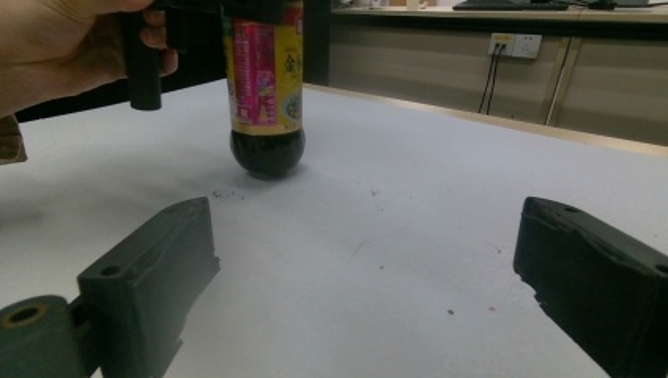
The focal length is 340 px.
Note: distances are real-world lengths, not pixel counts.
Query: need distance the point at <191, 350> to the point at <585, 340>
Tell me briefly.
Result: Estimated: 0.156 meters.
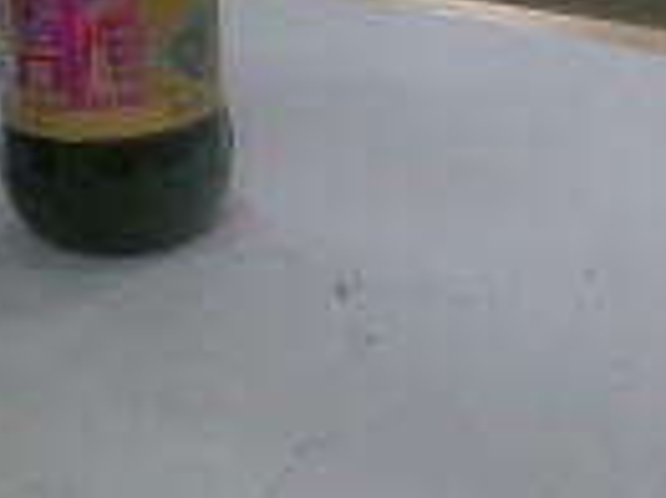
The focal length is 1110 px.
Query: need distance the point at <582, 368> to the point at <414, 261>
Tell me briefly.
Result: Estimated: 0.060 meters.
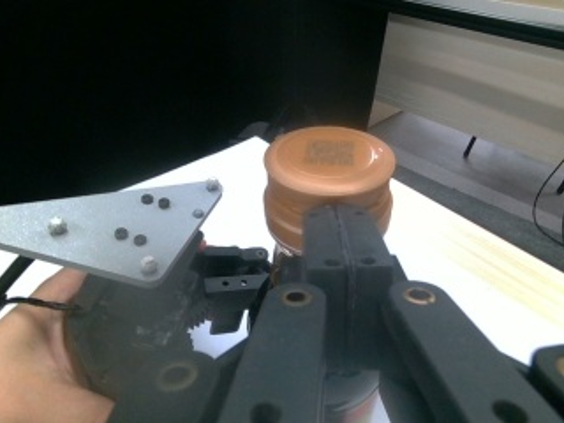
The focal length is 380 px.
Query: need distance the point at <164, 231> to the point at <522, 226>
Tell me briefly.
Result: Estimated: 1.583 meters.
